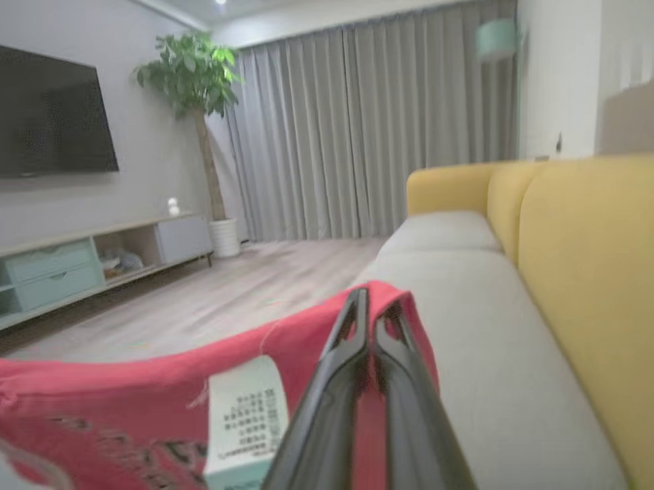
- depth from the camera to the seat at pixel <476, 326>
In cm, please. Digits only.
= 65.4
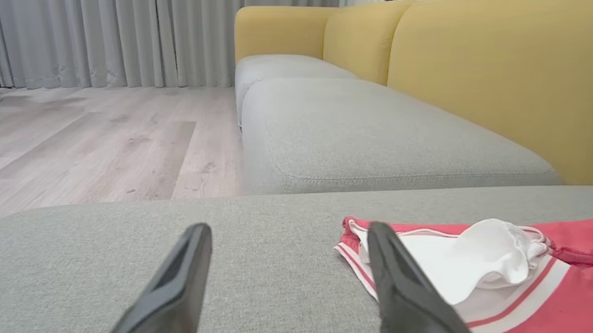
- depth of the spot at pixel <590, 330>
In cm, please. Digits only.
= 22.9
